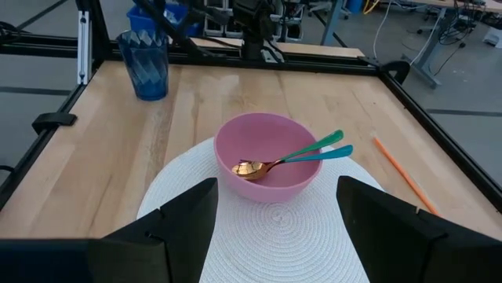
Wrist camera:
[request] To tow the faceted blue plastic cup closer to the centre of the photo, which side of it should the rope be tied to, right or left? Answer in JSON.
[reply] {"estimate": "right"}
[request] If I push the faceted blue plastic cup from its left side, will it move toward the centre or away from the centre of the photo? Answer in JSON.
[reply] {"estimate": "toward the centre"}
